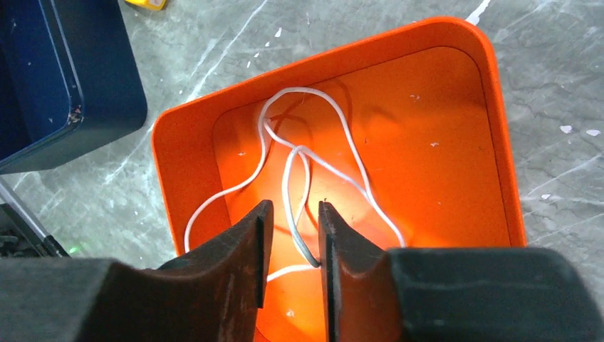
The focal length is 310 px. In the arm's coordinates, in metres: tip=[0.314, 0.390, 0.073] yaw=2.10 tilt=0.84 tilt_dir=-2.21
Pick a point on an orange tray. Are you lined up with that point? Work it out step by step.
Orange tray: pixel (409, 80)
Where the gripper would land if lowered vertically: (335, 188)
Gap right in the picture ≈ 0.045 m
Gap up in the picture ≈ 0.067 m
Picture right, in the arm's axes = (cos(yaw), sin(yaw)) = (cos(2.10), sin(2.10)) = (-0.505, 0.863)
Picture up, in the arm's axes = (-sin(yaw), cos(yaw)) = (-0.863, -0.505)
Move = gap right * picture right + gap up * picture up = 0.045 * (-0.505, 0.863) + 0.067 * (-0.863, -0.505) = (-0.081, 0.005) m
Target = tip + move = (0.314, 0.390) + (-0.081, 0.005) = (0.233, 0.395) m
Distance to move = sqrt((-0.081)^2 + 0.005^2) = 0.081 m
Lined up (within 0.02 m)? 0.081 >= 0.02, so no
